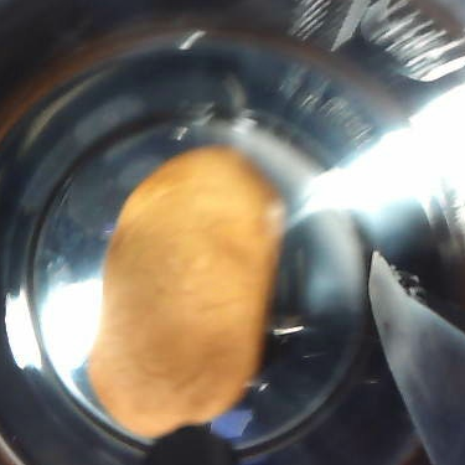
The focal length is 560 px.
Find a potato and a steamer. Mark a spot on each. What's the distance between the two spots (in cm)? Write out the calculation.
Potato: at (187, 287), depth ≈ 16.0 cm
Steamer: at (397, 39), depth ≈ 16.9 cm
Offset in the image plane ≈ 9.6 cm
Depth offset = 16.9 − 16.0 = 0.9 cm
Distance = √(offset in the image plane² + depth offset²) = √(9.6² + 0.9²) = 9.6 cm
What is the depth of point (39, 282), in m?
0.22
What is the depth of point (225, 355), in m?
0.16
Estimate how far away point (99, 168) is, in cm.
22.7
